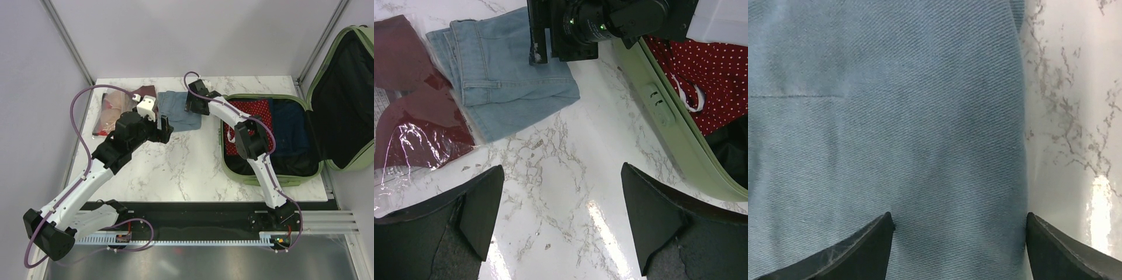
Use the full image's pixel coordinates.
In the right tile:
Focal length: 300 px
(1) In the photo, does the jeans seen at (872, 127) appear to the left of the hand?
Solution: Yes.
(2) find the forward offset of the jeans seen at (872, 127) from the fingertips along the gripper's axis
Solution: Approximately 3 cm.
